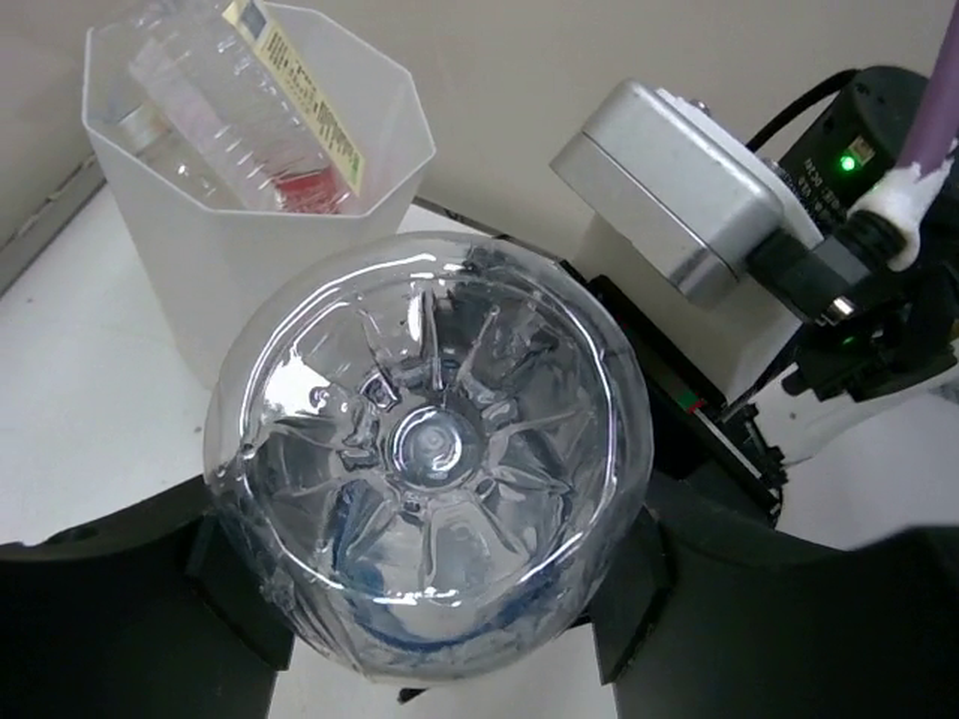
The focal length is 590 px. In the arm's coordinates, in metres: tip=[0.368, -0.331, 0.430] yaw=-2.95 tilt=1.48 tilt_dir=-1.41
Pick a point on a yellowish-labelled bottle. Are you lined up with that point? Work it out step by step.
Yellowish-labelled bottle: pixel (300, 90)
Where the gripper would land, going straight down: (306, 651)
Error right in the image ~ -0.074 m
Error up in the image ~ 0.285 m
Image right, in the arm's axes = (cos(yaw), sin(yaw)) = (cos(-2.95), sin(-2.95)) = (-0.982, -0.190)
Image up, in the arm's axes = (-sin(yaw), cos(yaw)) = (0.190, -0.982)
Move = error right * image right + error up * image up = -0.074 * (-0.982, -0.190) + 0.285 * (0.190, -0.982) = (0.127, -0.266) m
New position = tip + move = (0.368, -0.331) + (0.127, -0.266) = (0.495, -0.597) m
Distance to move = sqrt(0.127**2 + (-0.266)**2) = 0.295 m
Lined up (within 0.02 m)? 0.295 >= 0.02, so no
